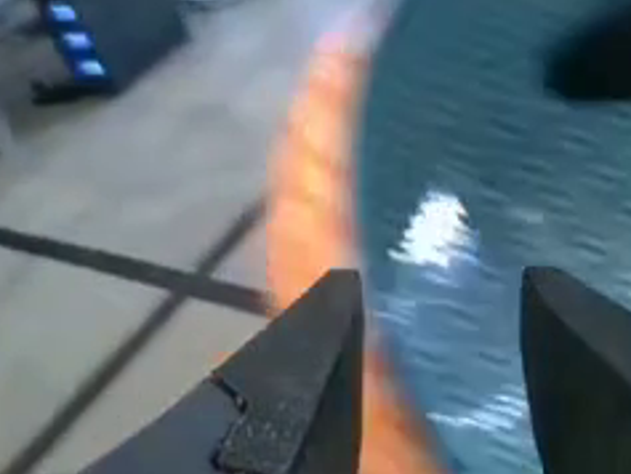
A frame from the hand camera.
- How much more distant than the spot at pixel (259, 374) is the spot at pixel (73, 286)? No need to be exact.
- 2.3 m
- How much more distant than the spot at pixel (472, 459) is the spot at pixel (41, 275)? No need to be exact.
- 2.4 m
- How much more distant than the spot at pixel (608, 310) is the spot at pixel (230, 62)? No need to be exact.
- 3.2 m
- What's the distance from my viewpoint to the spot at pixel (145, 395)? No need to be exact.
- 2.0 m
